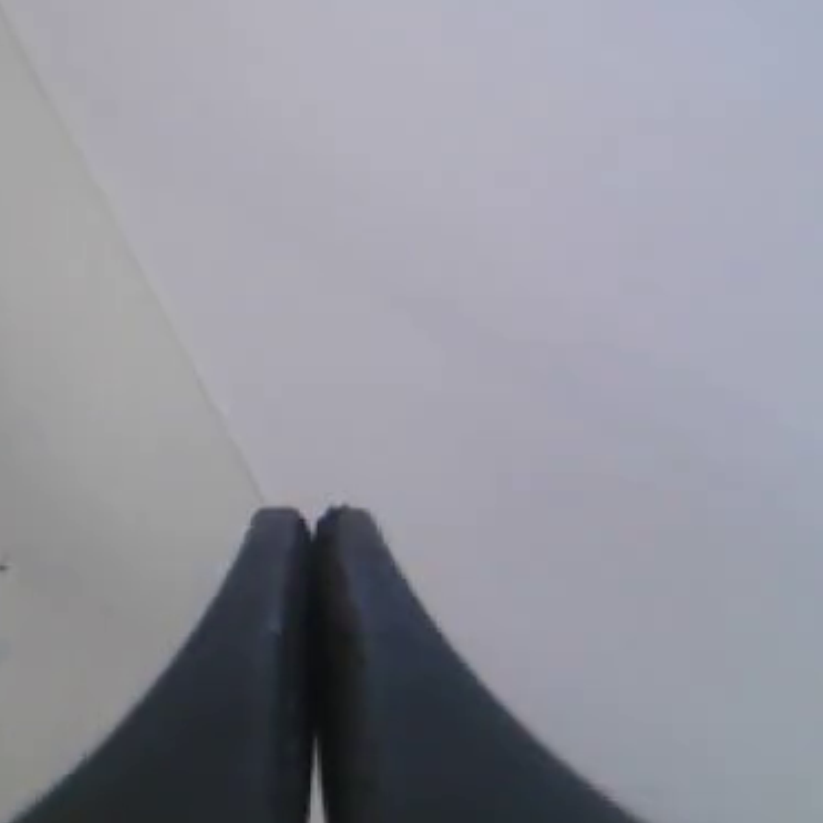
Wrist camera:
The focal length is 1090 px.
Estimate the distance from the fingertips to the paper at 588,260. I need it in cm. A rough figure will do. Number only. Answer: 15
